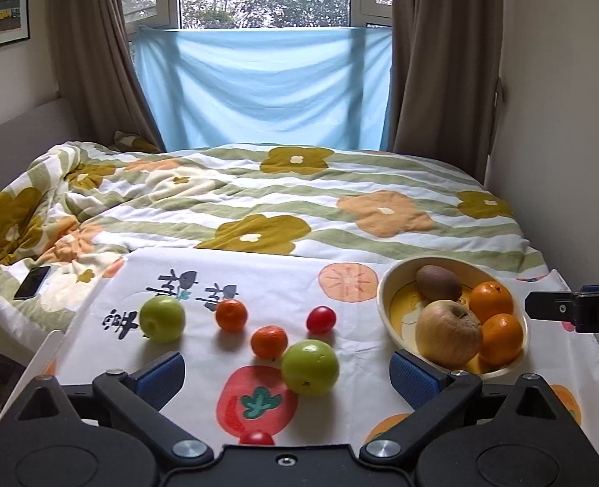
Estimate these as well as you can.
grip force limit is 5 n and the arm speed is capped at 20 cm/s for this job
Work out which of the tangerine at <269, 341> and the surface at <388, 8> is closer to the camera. the tangerine at <269, 341>
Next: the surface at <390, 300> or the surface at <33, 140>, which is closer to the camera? the surface at <390, 300>
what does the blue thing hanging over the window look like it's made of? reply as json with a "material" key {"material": "fabric"}
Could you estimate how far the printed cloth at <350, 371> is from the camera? 31.5 centimetres
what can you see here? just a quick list bed, fruit, bowl, printed tablecloth, curtains, window, phone, gripper
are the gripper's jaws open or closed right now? open
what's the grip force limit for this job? the grip force limit is 5 n.
